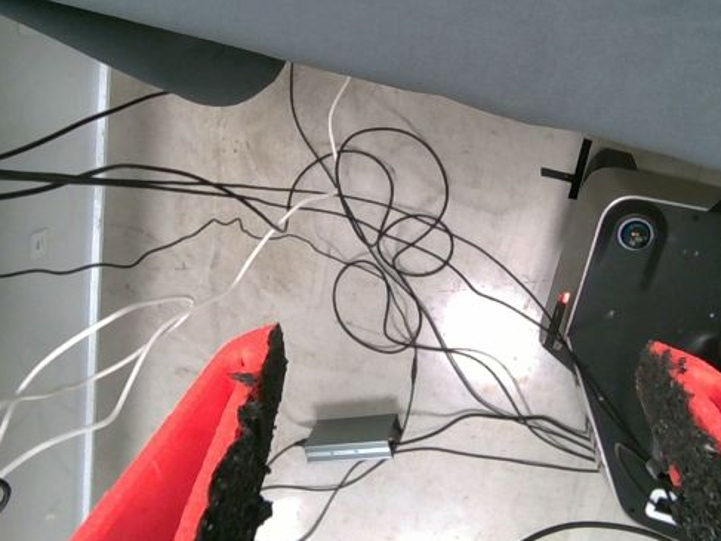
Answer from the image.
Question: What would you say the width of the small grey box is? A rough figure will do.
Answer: About 0.1 meters.

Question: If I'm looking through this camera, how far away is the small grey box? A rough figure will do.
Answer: About 1.4 meters.

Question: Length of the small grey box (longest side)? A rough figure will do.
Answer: About 0.2 meters.

